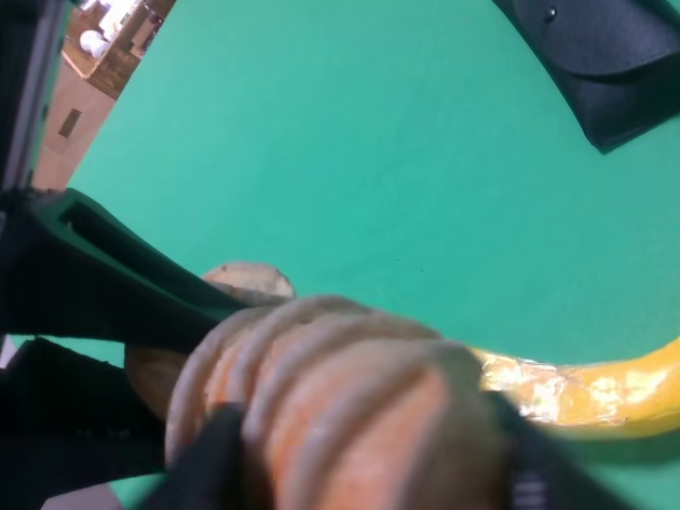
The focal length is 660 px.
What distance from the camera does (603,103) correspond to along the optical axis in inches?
14.84

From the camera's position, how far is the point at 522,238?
39.7 centimetres

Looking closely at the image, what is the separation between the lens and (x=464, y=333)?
1.289ft

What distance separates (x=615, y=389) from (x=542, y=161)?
16.3 centimetres

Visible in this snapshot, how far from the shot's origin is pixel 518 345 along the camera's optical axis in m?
0.371

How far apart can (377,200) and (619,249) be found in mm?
176

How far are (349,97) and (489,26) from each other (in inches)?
4.84

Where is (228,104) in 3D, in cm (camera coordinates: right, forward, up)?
(-10.8, 64.1, 14.6)

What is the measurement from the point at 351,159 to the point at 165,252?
20.6cm

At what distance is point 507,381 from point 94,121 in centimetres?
314.1

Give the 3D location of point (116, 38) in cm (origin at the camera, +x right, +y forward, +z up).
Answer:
(-48.8, 145.2, 47.2)

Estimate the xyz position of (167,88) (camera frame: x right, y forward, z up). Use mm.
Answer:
(-187, 721, 181)

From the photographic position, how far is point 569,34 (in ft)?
1.294

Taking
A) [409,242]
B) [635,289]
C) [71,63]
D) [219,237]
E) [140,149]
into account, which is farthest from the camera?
[71,63]

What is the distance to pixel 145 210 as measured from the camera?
65.3cm

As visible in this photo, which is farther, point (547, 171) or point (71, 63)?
point (71, 63)

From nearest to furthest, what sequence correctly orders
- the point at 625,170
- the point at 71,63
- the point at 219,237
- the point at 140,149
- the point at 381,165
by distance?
1. the point at 625,170
2. the point at 381,165
3. the point at 219,237
4. the point at 140,149
5. the point at 71,63

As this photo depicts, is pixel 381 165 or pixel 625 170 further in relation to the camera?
pixel 381 165

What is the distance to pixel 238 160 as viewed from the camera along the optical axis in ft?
1.957

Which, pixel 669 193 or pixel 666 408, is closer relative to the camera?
pixel 666 408

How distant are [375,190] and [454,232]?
8.2 centimetres

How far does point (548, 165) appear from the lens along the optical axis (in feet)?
1.336

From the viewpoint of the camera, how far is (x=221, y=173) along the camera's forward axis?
0.603 metres
